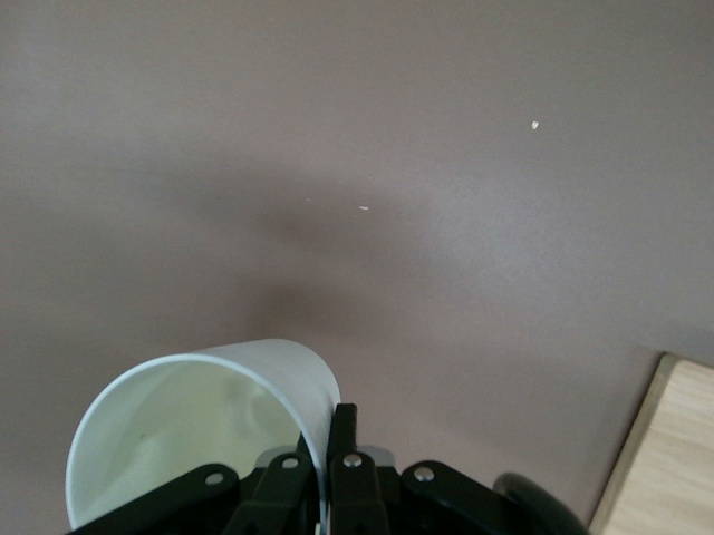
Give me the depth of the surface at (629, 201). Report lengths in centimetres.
28.7 centimetres
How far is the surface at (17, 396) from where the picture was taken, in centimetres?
33.7 centimetres
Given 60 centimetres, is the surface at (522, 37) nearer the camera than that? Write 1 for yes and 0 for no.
1
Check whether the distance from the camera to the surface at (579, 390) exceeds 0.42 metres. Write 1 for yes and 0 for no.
0
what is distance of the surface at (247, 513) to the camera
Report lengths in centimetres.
9.0 centimetres
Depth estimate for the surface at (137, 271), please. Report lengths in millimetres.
320 millimetres
